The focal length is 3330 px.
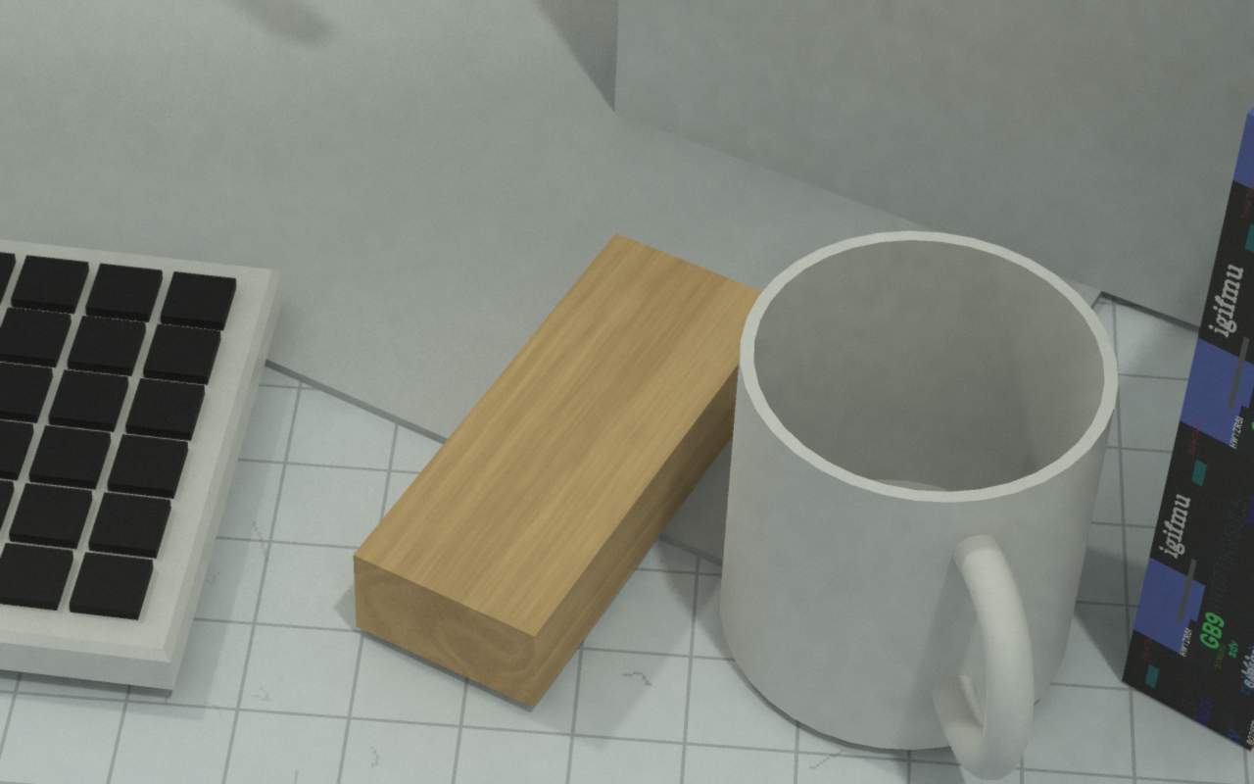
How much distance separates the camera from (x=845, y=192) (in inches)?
35.14

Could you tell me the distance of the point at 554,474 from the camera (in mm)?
786

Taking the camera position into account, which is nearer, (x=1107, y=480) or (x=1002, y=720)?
(x=1002, y=720)

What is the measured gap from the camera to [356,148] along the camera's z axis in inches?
35.47

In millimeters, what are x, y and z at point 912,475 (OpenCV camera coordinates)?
(70, 21, 816)

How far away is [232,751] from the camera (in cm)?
76.2

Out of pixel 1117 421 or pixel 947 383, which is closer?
pixel 947 383

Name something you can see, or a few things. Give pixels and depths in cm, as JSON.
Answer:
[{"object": "mug", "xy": [900, 566], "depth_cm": 72.0}]

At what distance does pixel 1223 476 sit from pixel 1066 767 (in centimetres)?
8.6

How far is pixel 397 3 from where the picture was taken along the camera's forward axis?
3.096 ft

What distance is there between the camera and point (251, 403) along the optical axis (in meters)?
0.828

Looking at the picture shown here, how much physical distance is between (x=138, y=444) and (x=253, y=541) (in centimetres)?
3.6

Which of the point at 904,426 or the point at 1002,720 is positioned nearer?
the point at 1002,720

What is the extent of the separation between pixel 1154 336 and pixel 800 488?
181mm

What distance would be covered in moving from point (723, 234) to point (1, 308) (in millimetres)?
190

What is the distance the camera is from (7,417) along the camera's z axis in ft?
2.650

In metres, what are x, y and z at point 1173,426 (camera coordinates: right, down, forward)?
(0.138, 0.009, 0.843)

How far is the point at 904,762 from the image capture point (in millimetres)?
766
